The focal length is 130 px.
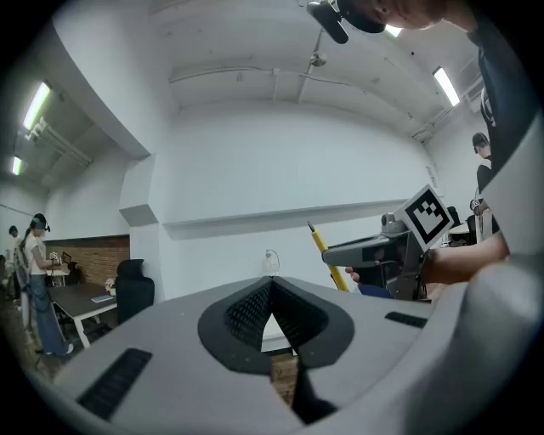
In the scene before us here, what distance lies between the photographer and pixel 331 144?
1.176 m

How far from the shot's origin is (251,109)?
1207 millimetres

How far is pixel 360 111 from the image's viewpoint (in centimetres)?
136.0

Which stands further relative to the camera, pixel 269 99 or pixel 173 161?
pixel 269 99

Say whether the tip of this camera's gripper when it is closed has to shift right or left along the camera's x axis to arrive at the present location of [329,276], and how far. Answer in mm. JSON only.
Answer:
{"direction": "right", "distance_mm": 539}

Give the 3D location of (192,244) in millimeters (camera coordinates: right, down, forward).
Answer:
(-709, 251, 1045)

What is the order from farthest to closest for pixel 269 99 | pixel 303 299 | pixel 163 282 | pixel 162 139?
pixel 269 99, pixel 162 139, pixel 163 282, pixel 303 299

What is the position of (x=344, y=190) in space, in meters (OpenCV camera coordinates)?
(0.674, -0.237, 1.072)

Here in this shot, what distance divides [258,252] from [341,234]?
808 millimetres

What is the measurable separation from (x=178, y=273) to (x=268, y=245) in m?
0.880

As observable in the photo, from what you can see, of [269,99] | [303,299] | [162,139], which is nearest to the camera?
[303,299]

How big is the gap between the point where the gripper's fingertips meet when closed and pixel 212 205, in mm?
986

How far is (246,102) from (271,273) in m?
1.897

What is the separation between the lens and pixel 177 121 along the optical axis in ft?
3.697

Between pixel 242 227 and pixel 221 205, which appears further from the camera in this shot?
pixel 242 227

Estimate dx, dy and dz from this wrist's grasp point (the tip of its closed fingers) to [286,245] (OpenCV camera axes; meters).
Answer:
(0.131, 0.198, 0.996)

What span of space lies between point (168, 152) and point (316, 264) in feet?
6.024

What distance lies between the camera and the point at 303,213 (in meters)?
1.166

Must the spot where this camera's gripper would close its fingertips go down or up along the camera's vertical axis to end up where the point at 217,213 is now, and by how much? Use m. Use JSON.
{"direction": "up", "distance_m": 0.076}

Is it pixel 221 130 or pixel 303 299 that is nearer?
pixel 303 299

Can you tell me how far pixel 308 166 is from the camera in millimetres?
1088

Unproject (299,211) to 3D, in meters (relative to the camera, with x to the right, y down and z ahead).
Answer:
(0.264, -0.050, 1.166)

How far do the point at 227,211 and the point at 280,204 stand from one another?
16.51 inches

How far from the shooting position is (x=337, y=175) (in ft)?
3.600

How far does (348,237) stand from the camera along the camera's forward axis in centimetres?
115.9

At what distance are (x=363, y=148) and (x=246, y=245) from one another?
1.682 metres

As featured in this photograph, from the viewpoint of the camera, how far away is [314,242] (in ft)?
3.701
